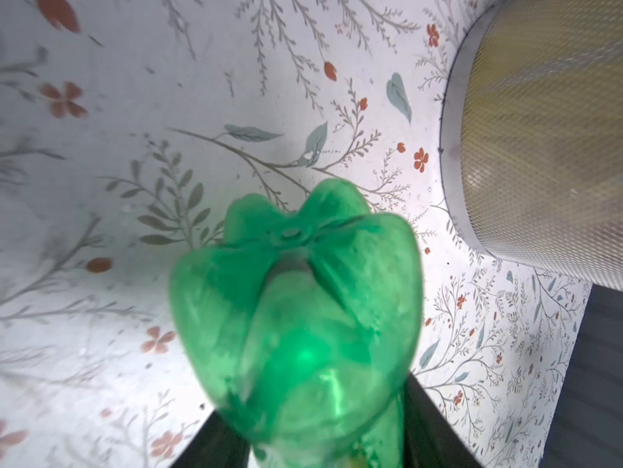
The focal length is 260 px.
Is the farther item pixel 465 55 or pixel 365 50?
pixel 465 55

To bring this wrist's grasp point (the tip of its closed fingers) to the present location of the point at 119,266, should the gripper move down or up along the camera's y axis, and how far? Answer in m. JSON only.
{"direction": "up", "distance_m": 0.039}

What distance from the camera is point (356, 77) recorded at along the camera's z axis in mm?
155

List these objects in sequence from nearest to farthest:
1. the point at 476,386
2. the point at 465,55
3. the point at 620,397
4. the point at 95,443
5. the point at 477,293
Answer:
1. the point at 95,443
2. the point at 465,55
3. the point at 477,293
4. the point at 476,386
5. the point at 620,397

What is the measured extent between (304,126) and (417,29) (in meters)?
0.111

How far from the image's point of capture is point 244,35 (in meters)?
0.121

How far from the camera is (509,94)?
0.155m

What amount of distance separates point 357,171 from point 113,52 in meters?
0.123

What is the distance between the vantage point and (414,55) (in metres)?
0.176

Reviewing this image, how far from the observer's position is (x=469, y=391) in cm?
28.6

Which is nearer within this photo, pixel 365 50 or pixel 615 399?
pixel 365 50

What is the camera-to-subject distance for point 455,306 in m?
0.247

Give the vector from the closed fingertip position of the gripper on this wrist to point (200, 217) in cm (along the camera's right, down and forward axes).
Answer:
(-5.4, -5.8, 2.8)

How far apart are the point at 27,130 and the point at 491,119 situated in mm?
225

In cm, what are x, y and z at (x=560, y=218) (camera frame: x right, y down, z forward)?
(14.7, -0.9, 14.7)

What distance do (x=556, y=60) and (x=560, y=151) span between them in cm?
4.6

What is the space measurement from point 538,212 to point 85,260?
9.23 inches

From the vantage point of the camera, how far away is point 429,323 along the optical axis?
0.746ft

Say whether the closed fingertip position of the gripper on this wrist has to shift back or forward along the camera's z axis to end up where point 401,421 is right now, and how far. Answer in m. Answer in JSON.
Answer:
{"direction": "back", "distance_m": 0.021}

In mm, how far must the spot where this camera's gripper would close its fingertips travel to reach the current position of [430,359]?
187

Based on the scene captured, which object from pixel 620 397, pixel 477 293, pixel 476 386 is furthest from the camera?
pixel 620 397

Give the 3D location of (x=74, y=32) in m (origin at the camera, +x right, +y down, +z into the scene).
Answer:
(-0.081, -0.065, 0.094)

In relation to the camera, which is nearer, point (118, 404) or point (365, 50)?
point (118, 404)

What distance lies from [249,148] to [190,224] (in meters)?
0.043

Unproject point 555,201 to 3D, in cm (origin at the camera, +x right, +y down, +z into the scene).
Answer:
(14.1, -1.8, 14.4)

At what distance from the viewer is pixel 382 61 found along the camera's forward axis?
6.42 inches

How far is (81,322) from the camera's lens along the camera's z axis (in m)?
0.106
